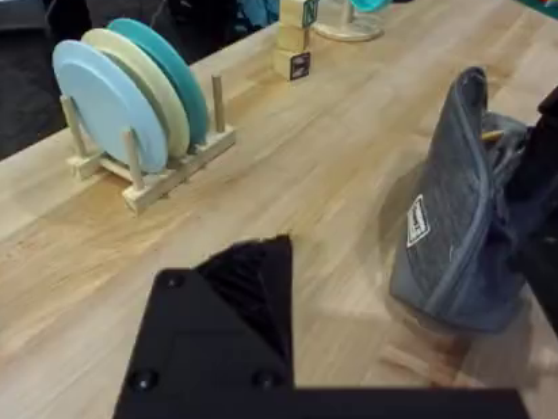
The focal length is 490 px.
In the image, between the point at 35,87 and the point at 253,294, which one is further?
the point at 35,87

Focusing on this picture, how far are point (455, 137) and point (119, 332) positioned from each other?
0.840ft

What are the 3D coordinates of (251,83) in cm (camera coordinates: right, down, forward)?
(-3.1, -14.2, 56.2)

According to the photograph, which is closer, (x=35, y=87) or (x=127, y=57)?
(x=127, y=57)

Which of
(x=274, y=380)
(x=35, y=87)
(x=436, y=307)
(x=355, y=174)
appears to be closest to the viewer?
(x=274, y=380)

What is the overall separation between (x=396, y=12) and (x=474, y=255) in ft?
1.838

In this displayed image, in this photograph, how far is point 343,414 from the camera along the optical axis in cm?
8.6

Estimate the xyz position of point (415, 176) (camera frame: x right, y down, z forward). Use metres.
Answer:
(0.124, -0.030, 0.445)

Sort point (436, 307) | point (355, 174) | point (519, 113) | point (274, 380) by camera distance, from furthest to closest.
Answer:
point (519, 113) > point (355, 174) > point (436, 307) > point (274, 380)

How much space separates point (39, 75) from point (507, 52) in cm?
213.7

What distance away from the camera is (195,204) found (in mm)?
408

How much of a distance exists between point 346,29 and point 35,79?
1962mm

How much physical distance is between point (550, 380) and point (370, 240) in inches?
5.98

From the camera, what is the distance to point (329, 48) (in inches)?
25.19

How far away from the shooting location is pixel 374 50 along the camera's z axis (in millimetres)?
638

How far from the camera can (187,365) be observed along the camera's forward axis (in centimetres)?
10.5

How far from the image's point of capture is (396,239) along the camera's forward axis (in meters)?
0.386

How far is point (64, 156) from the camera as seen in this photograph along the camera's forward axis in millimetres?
451

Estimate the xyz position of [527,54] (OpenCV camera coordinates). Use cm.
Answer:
(33.1, -20.5, 65.0)

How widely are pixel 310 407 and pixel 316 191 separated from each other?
0.342 m

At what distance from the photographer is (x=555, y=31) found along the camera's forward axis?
709mm

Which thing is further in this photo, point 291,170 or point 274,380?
point 291,170

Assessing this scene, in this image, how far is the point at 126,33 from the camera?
0.378m
